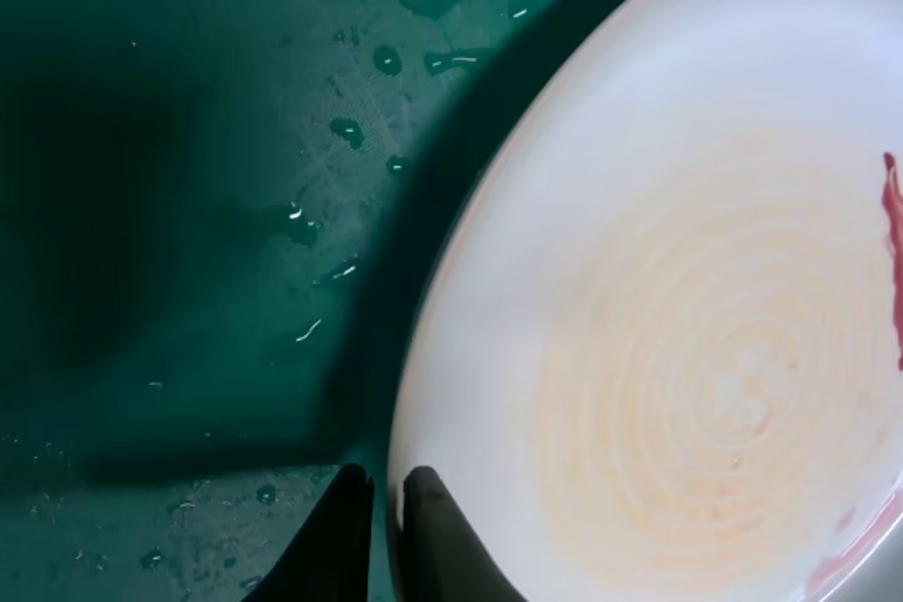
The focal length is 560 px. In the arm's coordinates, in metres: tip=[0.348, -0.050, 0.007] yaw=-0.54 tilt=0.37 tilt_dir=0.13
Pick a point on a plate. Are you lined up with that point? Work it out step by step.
Plate: at (664, 406)
Going straight down, the gripper lands at: (368, 464)
Gap right in the image ~ 0.065 m
Gap up in the image ~ 0.005 m
Image right, in the arm's axes = (cos(yaw), sin(yaw)) = (cos(-0.54), sin(-0.54)) = (0.858, -0.514)
Image up, in the arm's axes = (-sin(yaw), cos(yaw)) = (0.514, 0.858)
Move = gap right * image right + gap up * image up = 0.065 * (0.858, -0.514) + 0.005 * (0.514, 0.858) = (0.058, -0.029) m
New position = tip + move = (0.348, -0.050) + (0.058, -0.029) = (0.406, -0.079) m
Length of the move = sqrt(0.058**2 + (-0.029)**2) = 0.065 m
Lined up (within 0.02 m)? 0.065 >= 0.02, so no
